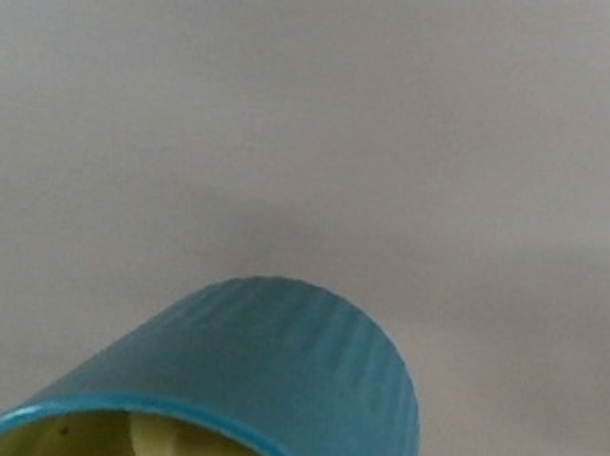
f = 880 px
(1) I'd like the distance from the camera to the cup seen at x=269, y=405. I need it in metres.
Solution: About 0.142 metres
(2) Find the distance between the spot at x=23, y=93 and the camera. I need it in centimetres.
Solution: About 35.4 centimetres
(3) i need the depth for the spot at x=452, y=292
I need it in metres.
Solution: About 0.327 metres
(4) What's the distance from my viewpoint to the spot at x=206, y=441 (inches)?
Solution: About 9.1 inches
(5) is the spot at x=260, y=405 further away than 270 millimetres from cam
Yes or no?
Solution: No
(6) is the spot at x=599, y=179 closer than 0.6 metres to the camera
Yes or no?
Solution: Yes
